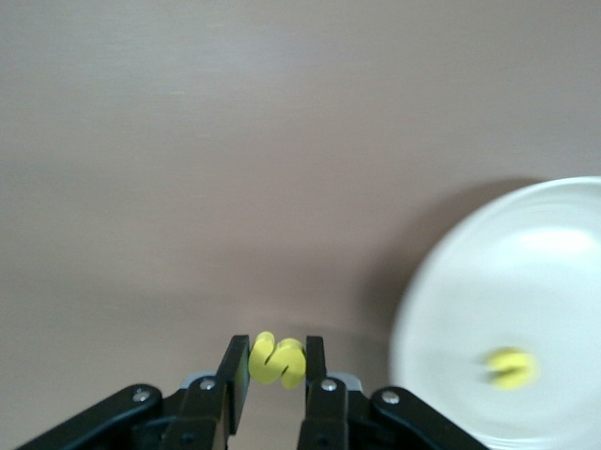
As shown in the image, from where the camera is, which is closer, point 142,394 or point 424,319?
point 142,394

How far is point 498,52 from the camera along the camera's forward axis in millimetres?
204

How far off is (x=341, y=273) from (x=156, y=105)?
0.468 feet

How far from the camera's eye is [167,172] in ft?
0.68

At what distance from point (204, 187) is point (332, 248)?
0.272 ft

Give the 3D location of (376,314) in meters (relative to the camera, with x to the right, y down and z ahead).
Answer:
(0.045, 0.054, 0.224)

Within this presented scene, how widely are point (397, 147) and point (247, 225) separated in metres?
0.10

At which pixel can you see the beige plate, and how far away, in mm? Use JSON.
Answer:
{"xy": [554, 234], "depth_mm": 216}

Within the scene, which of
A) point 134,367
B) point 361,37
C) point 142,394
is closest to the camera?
point 142,394

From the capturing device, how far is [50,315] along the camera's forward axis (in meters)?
0.21

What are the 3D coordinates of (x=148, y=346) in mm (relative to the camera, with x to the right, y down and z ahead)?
(-94, 74, 221)

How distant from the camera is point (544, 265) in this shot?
220mm

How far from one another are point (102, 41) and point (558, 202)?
0.886 ft

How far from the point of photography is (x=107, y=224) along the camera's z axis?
20.9 cm

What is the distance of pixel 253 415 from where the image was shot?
232 mm

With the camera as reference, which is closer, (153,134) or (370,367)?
(153,134)

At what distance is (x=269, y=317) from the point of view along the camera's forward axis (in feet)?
0.73

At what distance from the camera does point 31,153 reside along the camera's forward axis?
201mm
